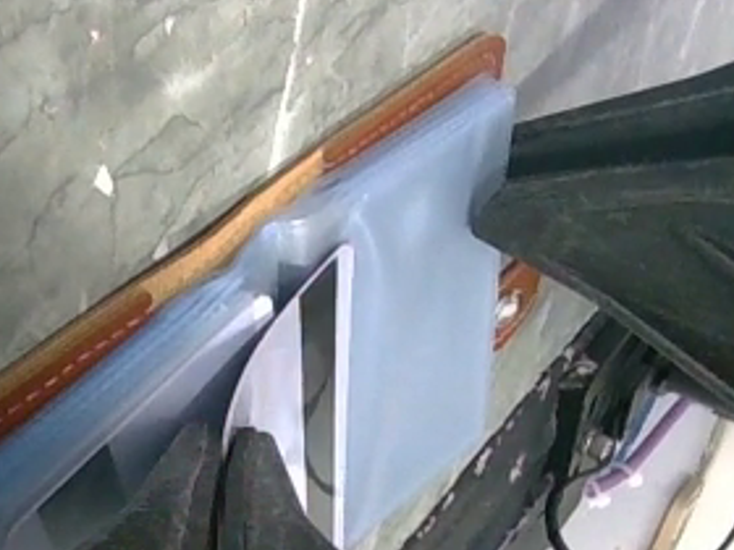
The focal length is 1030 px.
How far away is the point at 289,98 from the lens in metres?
0.16

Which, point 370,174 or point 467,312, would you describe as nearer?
point 370,174

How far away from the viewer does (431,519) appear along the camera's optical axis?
0.30 meters

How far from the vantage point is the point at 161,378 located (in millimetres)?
139

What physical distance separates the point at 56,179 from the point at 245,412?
0.05 meters

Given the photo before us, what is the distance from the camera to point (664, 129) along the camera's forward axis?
0.20m

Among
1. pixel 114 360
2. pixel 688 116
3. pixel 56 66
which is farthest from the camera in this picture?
pixel 688 116

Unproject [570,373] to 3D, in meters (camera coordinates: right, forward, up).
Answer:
(0.069, 0.358, -0.034)

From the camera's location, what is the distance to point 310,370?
177 mm

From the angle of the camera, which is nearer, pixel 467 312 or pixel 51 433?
pixel 51 433

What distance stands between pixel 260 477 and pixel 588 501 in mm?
396

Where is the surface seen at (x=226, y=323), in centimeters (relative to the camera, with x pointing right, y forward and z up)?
(-2.1, 15.0, -0.7)

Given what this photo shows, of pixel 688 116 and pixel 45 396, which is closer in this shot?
pixel 45 396

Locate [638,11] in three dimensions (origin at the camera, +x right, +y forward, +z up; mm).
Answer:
(71, 282, 69)

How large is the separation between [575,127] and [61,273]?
113 mm

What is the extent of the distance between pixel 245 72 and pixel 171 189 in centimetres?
2.0

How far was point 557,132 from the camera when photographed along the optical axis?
20.6cm

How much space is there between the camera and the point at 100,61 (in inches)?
4.74

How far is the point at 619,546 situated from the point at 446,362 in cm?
48.6

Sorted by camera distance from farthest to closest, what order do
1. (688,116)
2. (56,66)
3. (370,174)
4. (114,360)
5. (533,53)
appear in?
(533,53)
(688,116)
(370,174)
(114,360)
(56,66)

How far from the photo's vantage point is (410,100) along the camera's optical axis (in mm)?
187

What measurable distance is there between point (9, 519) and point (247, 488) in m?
0.03

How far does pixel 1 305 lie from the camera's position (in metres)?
0.12
